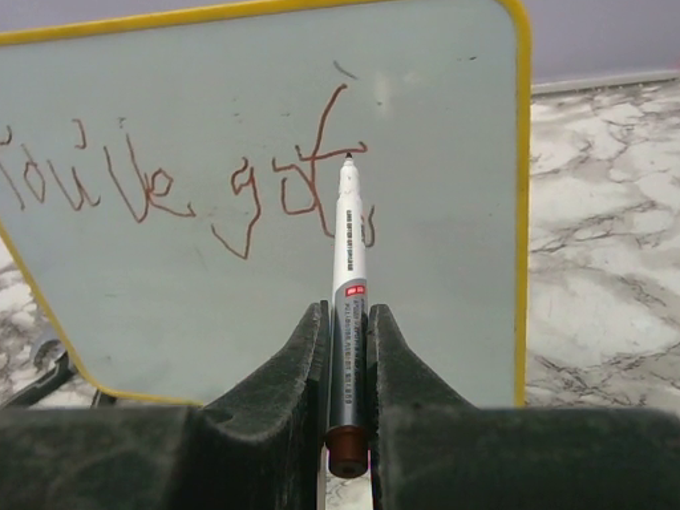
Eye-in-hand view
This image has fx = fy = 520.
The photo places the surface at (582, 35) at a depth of 573 mm.
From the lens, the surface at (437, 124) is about 233 mm away.
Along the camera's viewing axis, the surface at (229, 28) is 241 mm out.
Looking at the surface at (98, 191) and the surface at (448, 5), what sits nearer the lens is the surface at (448, 5).
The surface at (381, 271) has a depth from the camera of 287 mm.
